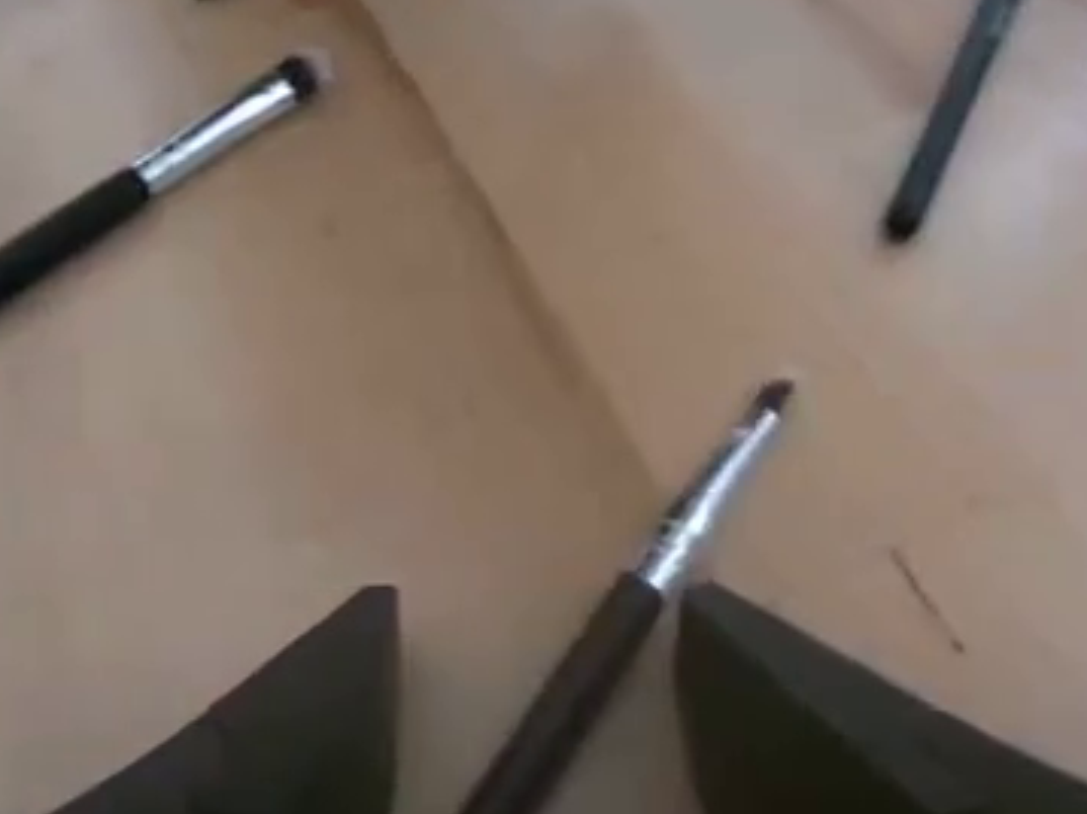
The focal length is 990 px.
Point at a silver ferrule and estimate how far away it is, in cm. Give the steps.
Location: (259, 107)
Endpoints: (144, 181), (291, 85)
Apparent size = √((291 - 144)² + (181 - 85)²) = 176 px
Physical size ≈ 3.0 cm
Distance from the camera = focal length · physical size / apparent size = 990 · 3.0 / 176 = 16.9 cm
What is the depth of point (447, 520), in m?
0.12
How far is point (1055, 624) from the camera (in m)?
0.11
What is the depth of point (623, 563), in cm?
11.8
